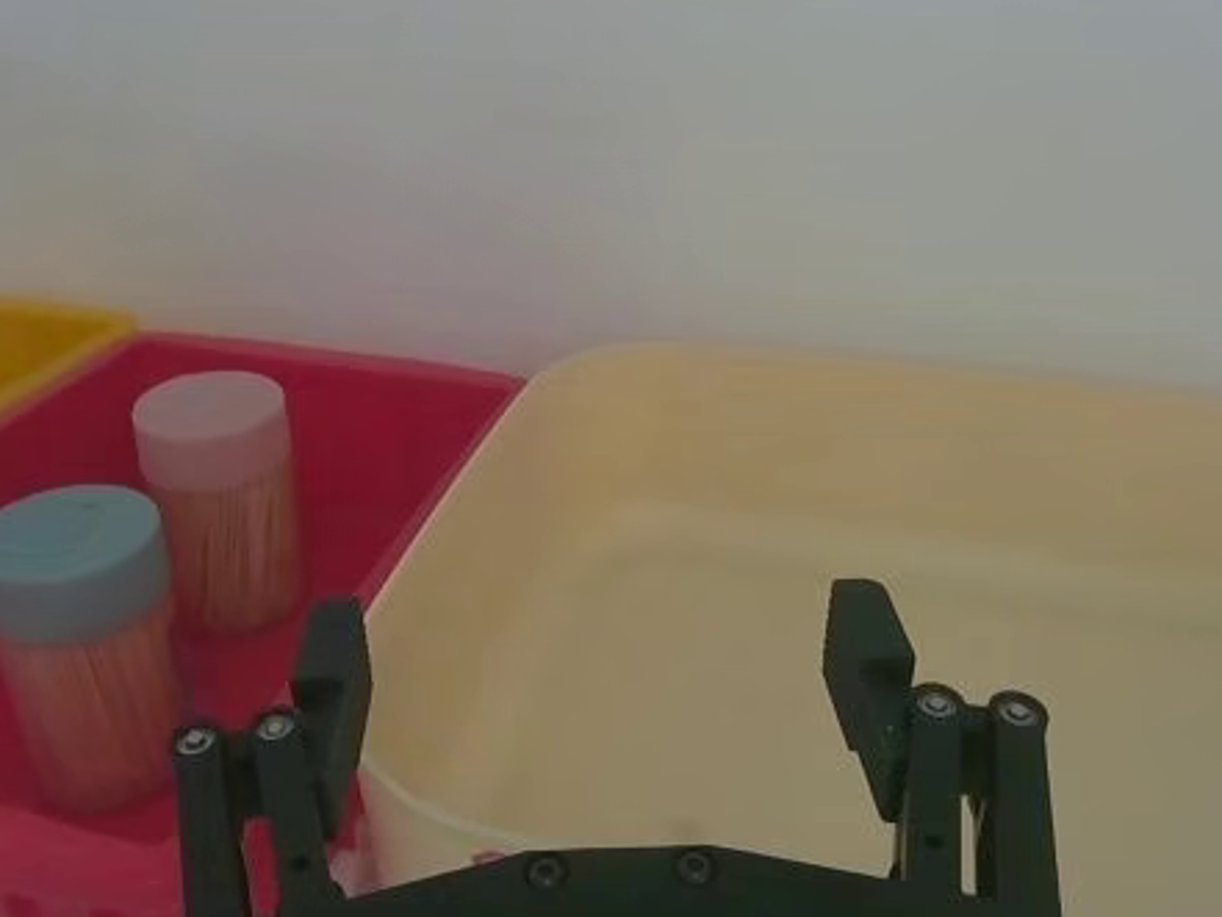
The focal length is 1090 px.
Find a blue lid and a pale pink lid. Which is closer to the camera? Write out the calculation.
Blue lid: at (70, 561), depth: about 27.9 cm
Pale pink lid: at (211, 430), depth: about 34.8 cm
Comparison: 27.9 < 34.8
Closer to the camera: blue lid
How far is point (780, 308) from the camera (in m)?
0.417
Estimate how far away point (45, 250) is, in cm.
49.8
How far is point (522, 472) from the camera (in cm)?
38.4
